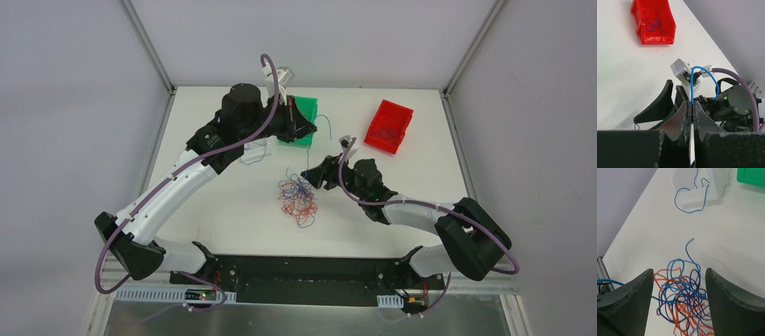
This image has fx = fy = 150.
Which is nearer to the camera, would you say: the spot at pixel (x=661, y=104) or the spot at pixel (x=696, y=32)?
A: the spot at pixel (x=661, y=104)
B: the spot at pixel (x=696, y=32)
A
Which is nearer to the camera, would you say: the spot at pixel (x=625, y=55) or the spot at pixel (x=606, y=125)?
A: the spot at pixel (x=625, y=55)
B: the spot at pixel (x=606, y=125)
B
Which is nearer to the camera, would you say: the spot at pixel (x=681, y=111) or the spot at pixel (x=610, y=119)?
A: the spot at pixel (x=681, y=111)
B: the spot at pixel (x=610, y=119)
A
I need to know: is the spot at pixel (x=742, y=70) over 30 centimeters from the camera?
A: Yes
B: No
A
Calculate the distance from the spot at pixel (x=661, y=104) to the spot at pixel (x=610, y=119).
A: 31 centimeters
B: 53 centimeters
C: 11 centimeters
D: 18 centimeters
D
What's the distance between the spot at pixel (x=742, y=70) and the spot at pixel (x=681, y=111)?
A: 119 centimeters
B: 74 centimeters
B
